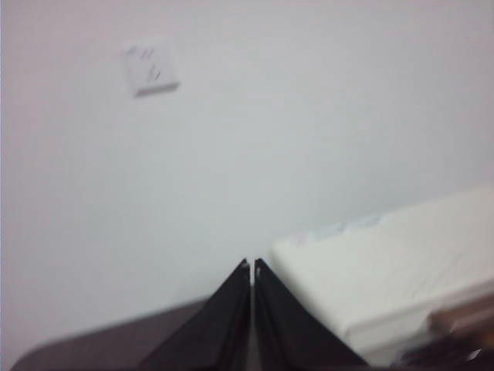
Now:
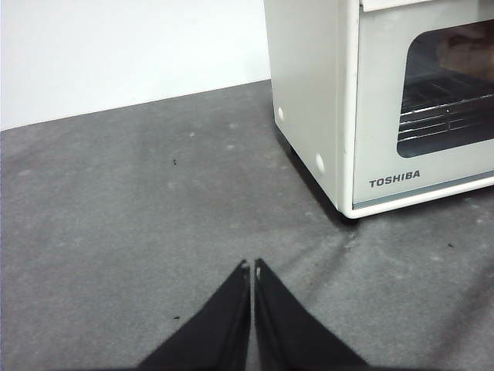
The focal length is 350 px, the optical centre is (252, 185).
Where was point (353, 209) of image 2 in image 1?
out of view
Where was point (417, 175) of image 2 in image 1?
out of view
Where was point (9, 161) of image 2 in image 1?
out of view
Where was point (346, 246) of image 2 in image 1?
out of view
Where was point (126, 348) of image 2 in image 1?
out of view
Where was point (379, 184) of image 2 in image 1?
out of view
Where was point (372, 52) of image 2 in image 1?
out of view
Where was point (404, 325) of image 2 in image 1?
out of view
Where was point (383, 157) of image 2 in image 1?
out of view
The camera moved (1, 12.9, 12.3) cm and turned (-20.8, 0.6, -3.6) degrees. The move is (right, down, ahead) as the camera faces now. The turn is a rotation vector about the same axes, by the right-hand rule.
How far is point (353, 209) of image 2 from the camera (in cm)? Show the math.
In image 1: out of view, so can't triangulate
Estimated depth: about 27.8 cm
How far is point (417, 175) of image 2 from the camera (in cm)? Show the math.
In image 1: out of view, so can't triangulate
Estimated depth: about 27.2 cm
